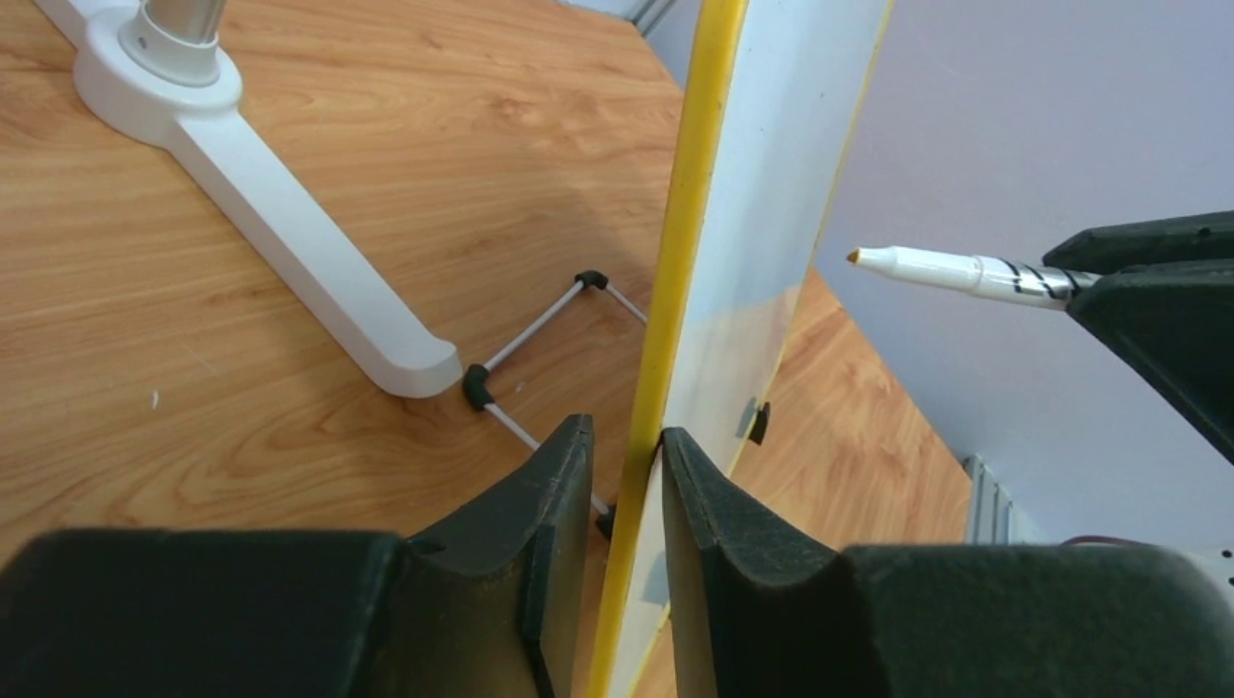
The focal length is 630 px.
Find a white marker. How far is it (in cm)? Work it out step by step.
Location: (996, 279)
Opposite edges: (849, 254), (1077, 292)
Size in the image = √((1077 − 849)² + (292 − 254)²) = 231 px
Physical size ≈ 5.5 cm
Depth = focal length × physical size ÷ size in the image = 630 × 5.5 ÷ 231 = 15.0 cm
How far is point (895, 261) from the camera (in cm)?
14.6
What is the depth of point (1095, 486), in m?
0.745
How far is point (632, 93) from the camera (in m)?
0.667
